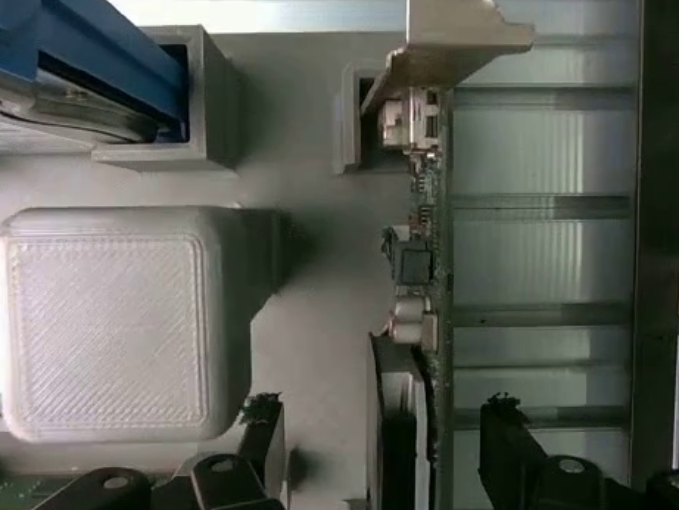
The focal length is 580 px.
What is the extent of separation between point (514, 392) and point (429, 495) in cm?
9.3

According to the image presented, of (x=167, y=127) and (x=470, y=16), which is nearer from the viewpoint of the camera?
(x=470, y=16)

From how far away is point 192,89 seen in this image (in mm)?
166

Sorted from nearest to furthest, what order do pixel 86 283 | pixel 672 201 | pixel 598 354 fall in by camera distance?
pixel 86 283
pixel 672 201
pixel 598 354

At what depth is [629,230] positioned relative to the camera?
211 millimetres

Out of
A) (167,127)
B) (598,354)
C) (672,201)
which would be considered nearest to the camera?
(167,127)

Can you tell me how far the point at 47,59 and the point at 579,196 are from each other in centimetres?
17.8

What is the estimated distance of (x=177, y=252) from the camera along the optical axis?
67 millimetres

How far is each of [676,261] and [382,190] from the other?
4.12 inches

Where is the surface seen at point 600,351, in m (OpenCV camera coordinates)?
(0.098, 0.036, 0.215)

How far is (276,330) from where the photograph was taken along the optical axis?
211mm

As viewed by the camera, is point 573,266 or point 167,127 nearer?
point 167,127

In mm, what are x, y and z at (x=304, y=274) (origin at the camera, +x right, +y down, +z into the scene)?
(-13, 7, 210)

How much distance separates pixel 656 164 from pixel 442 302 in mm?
112

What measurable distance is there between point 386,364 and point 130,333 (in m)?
0.086

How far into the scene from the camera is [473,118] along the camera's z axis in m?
0.209

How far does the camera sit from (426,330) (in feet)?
0.439

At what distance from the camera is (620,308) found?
214 mm

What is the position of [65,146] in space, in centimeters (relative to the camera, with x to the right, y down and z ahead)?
(-8.8, -3.5, 18.6)

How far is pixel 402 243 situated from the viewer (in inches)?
5.61

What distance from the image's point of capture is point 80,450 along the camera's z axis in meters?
0.214

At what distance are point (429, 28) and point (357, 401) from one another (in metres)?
0.156

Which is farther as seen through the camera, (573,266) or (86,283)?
(573,266)
